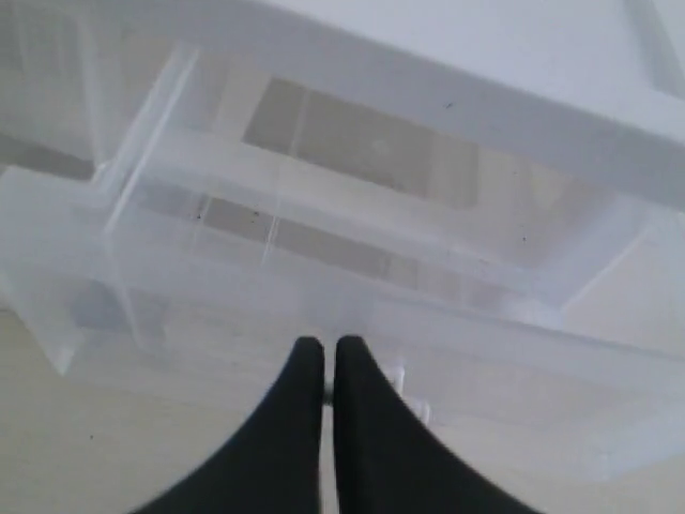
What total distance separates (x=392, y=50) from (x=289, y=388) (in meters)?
0.077

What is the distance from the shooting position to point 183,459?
0.271 metres

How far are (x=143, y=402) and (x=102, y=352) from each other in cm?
3.8

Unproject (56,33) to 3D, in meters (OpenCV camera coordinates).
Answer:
(-0.078, -0.055, 0.145)

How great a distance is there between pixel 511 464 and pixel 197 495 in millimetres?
288

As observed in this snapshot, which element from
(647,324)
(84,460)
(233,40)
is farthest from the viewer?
(647,324)

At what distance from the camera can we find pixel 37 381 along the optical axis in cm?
27.8

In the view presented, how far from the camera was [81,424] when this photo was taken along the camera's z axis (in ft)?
0.887

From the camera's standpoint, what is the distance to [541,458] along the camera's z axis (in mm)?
311

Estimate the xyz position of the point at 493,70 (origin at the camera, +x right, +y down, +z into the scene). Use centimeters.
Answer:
(3.5, -3.7, 12.0)

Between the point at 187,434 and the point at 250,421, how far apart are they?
0.221 metres

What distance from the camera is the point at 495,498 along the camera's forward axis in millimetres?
63

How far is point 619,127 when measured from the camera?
4.81 inches

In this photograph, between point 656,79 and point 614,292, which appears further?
point 614,292

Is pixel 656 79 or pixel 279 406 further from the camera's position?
pixel 656 79

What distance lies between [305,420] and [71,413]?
24.0 cm

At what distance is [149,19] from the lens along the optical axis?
0.127 m

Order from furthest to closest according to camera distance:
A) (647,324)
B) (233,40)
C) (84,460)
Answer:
(647,324) > (84,460) > (233,40)

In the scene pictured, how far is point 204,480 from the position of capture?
0.065 meters

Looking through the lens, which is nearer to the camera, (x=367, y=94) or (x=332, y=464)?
(x=367, y=94)

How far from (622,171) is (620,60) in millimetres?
29

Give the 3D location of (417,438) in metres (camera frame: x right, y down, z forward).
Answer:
(0.011, 0.030, 0.078)

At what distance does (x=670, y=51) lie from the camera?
0.142m
